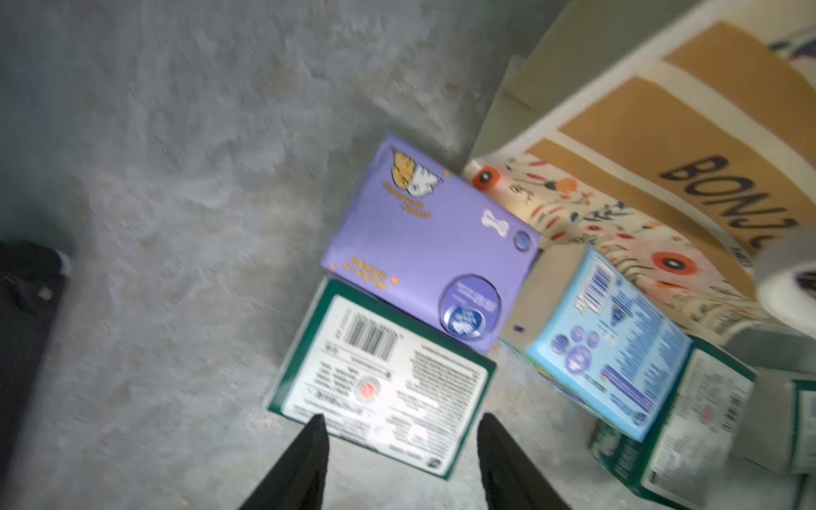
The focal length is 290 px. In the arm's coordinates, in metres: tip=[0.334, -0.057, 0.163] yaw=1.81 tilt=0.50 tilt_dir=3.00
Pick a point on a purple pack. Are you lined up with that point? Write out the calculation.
Purple pack: at (426, 243)
Where the gripper would land: (373, 340)
Error right in the picture ≈ 0.036 m
Error up in the picture ≈ 0.061 m
Picture right, in the arm's axes = (cos(yaw), sin(yaw)) = (cos(1.81), sin(1.81)) = (-0.237, 0.972)
Picture up, in the arm's axes = (-sin(yaw), cos(yaw)) = (-0.972, -0.237)
Move = error right · picture right + error up · picture up = 0.036 · (-0.237, 0.972) + 0.061 · (-0.972, -0.237) = (-0.068, 0.021) m
Target = tip + move = (0.334, -0.057) + (-0.068, 0.021) = (0.266, -0.036) m
Distance to move = √((-0.068)² + 0.021²) = 0.071 m
Lined up (within 0.02 m)? 0.071 ≥ 0.02, so no
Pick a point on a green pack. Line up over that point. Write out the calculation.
Green pack: at (375, 370)
Where the gripper would land: (373, 340)
Error right in the picture ≈ 0.001 m
Error up in the picture ≈ -0.019 m
Picture right, in the arm's axes = (cos(yaw), sin(yaw)) = (cos(1.81), sin(1.81)) = (-0.237, 0.972)
Picture up, in the arm's axes = (-sin(yaw), cos(yaw)) = (-0.972, -0.237)
Move = error right · picture right + error up · picture up = 0.001 · (-0.237, 0.972) + (-0.019) · (-0.972, -0.237) = (0.018, 0.005) m
Target = tip + move = (0.334, -0.057) + (0.018, 0.005) = (0.352, -0.052) m
Distance to move = √(0.018² + 0.005²) = 0.019 m
Lined up before the move (within 0.02 m)? 0.019 < 0.02, so yes
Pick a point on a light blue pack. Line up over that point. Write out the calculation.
Light blue pack: at (585, 326)
Where the gripper would land: (373, 340)
Error right in the picture ≈ 0.163 m
Error up in the picture ≈ 0.001 m
Picture right, in the arm's axes = (cos(yaw), sin(yaw)) = (cos(1.81), sin(1.81)) = (-0.237, 0.972)
Picture up, in the arm's axes = (-sin(yaw), cos(yaw)) = (-0.972, -0.237)
Move = error right · picture right + error up · picture up = 0.163 · (-0.237, 0.972) + 0.001 · (-0.972, -0.237) = (-0.040, 0.158) m
Target = tip + move = (0.334, -0.057) + (-0.040, 0.158) = (0.294, 0.101) m
Distance to move = √((-0.040)² + 0.158²) = 0.163 m
Lined up before the move (within 0.02 m)? 0.163 ≥ 0.02, so no
